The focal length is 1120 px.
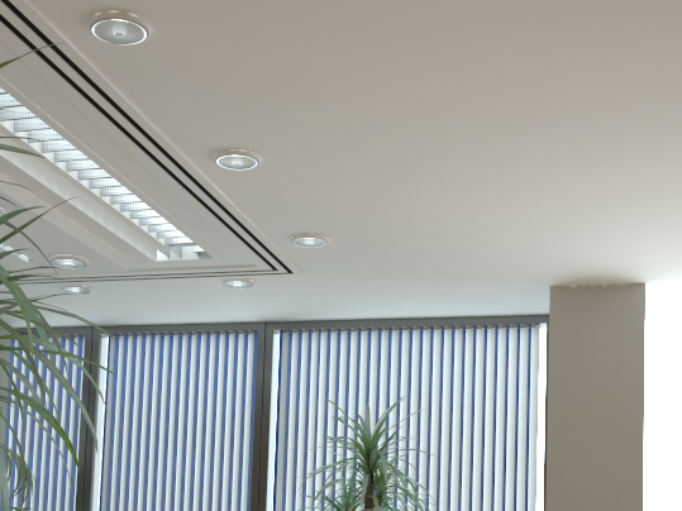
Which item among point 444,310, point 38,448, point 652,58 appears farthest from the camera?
point 38,448

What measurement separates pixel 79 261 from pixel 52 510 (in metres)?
3.44

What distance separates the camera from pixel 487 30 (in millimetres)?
4204

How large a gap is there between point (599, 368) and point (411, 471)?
178cm

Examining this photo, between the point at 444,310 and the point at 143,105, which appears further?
the point at 444,310

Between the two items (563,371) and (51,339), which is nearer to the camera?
(563,371)

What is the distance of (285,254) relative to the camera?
7038mm

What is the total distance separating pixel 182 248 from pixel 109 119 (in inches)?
88.7

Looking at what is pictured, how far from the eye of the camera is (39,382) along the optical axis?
172cm

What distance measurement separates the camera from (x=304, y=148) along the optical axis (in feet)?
17.5

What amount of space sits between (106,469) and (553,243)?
14.2ft

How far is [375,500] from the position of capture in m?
7.35

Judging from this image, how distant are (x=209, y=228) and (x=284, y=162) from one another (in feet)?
3.89

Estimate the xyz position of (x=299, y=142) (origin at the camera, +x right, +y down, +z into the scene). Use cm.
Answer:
(-19, -50, 525)

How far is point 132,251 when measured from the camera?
6667 millimetres

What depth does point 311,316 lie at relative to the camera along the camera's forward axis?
343 inches

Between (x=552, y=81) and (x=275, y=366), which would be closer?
(x=552, y=81)

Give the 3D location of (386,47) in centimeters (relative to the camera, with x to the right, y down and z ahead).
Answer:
(16, -75, 433)

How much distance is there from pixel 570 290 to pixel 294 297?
6.32 ft

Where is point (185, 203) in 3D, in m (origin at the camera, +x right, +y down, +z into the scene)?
(-0.84, -0.28, 6.11)

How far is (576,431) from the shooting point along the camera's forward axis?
288 inches

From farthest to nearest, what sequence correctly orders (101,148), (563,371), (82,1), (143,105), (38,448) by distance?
(38,448), (563,371), (101,148), (143,105), (82,1)

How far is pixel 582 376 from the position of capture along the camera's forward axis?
7405mm
